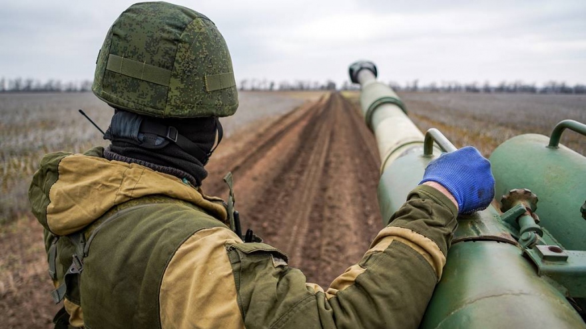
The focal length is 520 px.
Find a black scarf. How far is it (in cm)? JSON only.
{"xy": [161, 145], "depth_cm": 90.7}
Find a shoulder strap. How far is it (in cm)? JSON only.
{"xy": [78, 254], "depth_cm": 82.7}
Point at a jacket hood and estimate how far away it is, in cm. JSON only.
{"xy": [100, 190], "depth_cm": 82.1}
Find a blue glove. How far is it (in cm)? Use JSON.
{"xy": [463, 178], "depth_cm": 85.7}
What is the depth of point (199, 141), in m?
0.975
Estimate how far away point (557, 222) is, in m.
1.061
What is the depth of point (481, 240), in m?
0.822
